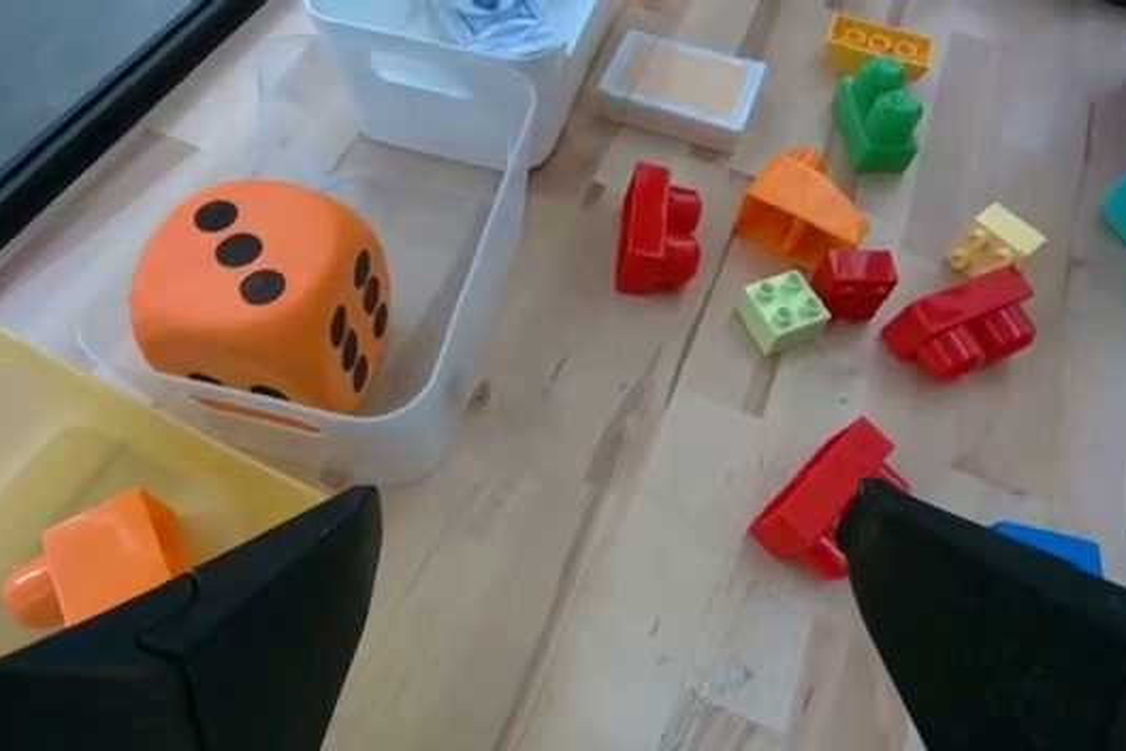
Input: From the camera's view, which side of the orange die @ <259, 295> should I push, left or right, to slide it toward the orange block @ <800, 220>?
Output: Left.
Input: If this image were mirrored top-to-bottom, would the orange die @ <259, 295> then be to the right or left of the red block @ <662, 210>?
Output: Left.
